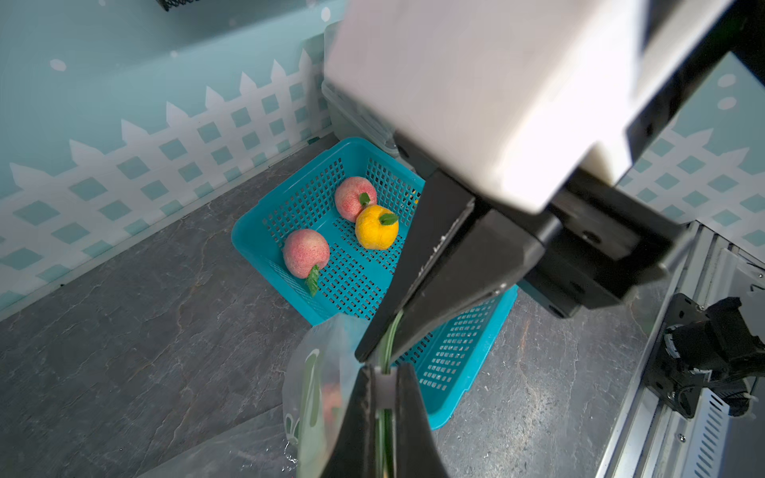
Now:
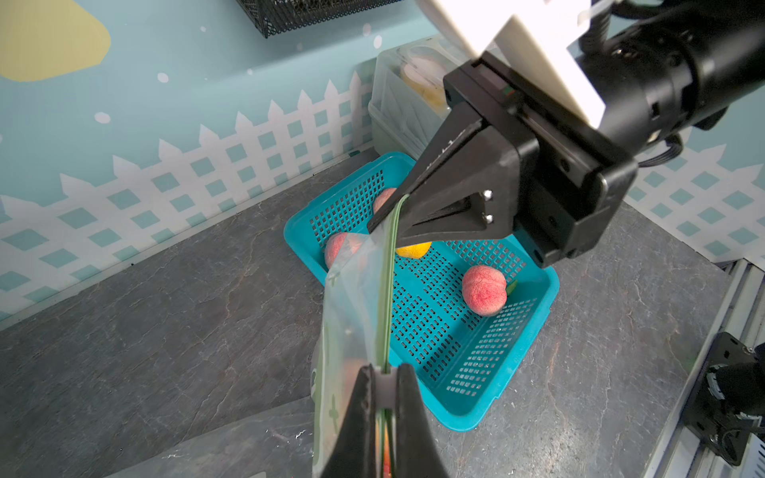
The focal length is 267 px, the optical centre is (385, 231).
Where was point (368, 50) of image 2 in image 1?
[316, 24]
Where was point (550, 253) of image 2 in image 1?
moved
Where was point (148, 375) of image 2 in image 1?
[90, 408]
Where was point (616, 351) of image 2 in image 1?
[583, 323]
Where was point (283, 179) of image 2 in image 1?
[235, 174]
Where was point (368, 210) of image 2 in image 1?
[329, 202]
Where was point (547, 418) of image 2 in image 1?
[519, 397]
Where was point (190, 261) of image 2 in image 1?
[132, 275]
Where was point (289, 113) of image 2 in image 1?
[231, 100]
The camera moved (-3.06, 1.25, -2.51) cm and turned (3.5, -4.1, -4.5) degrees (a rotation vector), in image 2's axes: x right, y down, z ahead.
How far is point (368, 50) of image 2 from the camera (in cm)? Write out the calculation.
Match in image 1: (316, 24)
Lens distortion: small, but non-square pixels can throw off triangulation
Estimated depth ≈ 55.3 cm
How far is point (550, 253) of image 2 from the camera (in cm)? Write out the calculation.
Match in image 1: it moved, so can't triangulate
Estimated depth ≈ 13.6 cm
